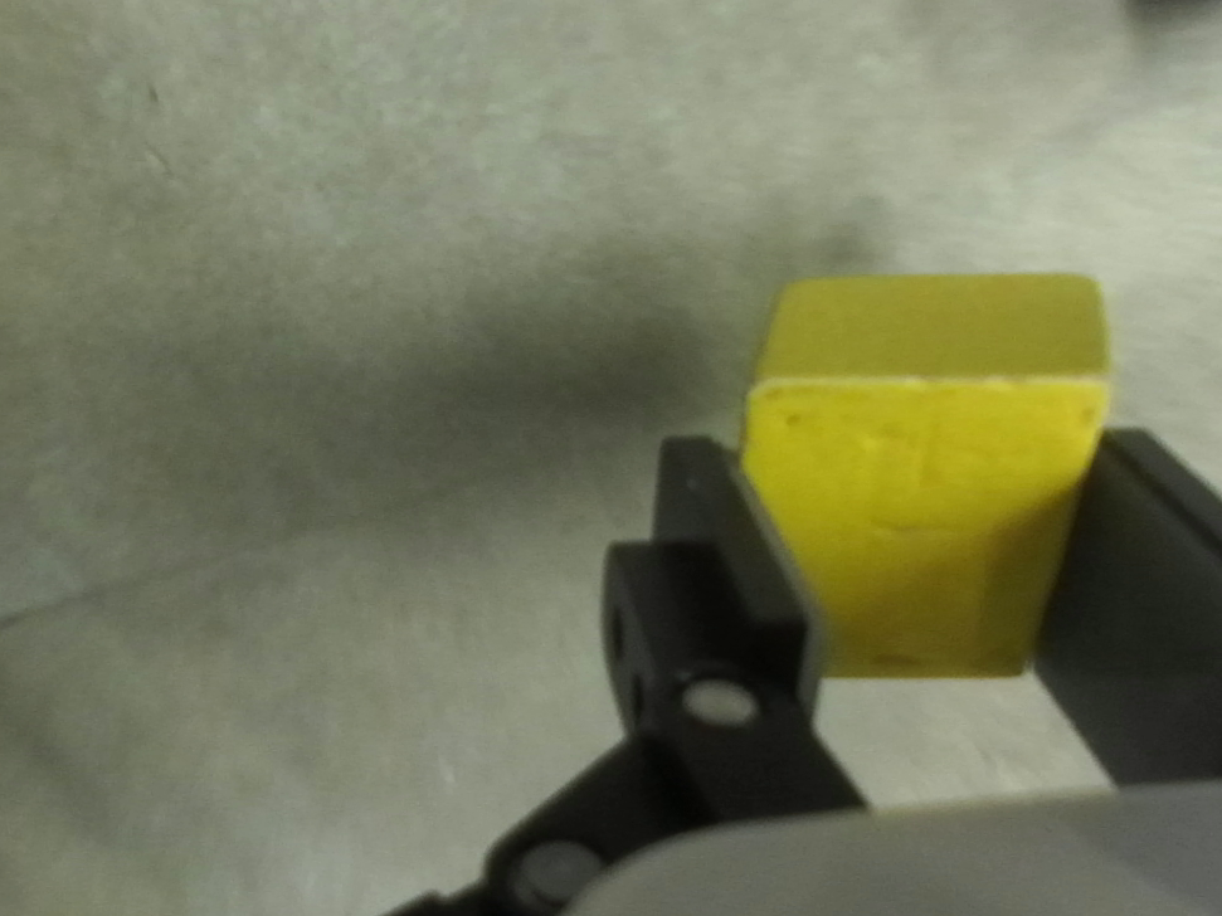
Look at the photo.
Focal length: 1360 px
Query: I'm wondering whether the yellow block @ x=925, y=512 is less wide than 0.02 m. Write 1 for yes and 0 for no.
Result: 0
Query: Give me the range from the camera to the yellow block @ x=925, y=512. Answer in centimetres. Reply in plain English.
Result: The range from the camera to the yellow block @ x=925, y=512 is 15 cm.
